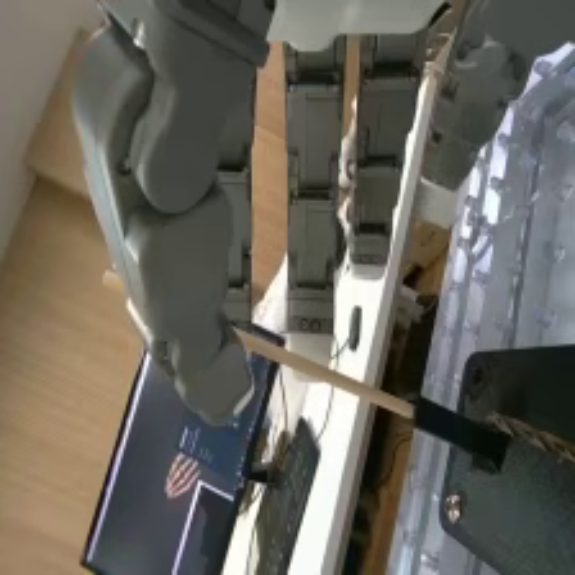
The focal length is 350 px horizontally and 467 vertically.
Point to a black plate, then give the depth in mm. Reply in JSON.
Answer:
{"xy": [530, 373], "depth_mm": 149}

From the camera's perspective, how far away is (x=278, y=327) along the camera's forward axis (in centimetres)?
92.6

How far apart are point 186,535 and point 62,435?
78.82 inches

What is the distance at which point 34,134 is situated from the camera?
2.344m

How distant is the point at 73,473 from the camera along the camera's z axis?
2325 millimetres

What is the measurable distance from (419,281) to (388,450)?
78.1cm

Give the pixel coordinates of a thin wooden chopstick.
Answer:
(322, 373)

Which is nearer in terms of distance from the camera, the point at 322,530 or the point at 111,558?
the point at 322,530

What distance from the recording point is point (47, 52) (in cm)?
222.5

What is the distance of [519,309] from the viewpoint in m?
0.187

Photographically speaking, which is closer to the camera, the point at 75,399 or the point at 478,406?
the point at 478,406

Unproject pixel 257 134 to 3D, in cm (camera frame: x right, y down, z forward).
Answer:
(-24.3, -83.2, 256.7)

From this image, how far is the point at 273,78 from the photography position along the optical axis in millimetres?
2962

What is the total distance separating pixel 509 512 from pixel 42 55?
9.425 ft

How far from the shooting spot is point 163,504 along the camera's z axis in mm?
838

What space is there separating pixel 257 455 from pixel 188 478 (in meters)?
0.310

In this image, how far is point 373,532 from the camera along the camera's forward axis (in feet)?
5.502

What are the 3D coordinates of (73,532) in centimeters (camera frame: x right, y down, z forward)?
(-143.2, 122.2, 229.0)
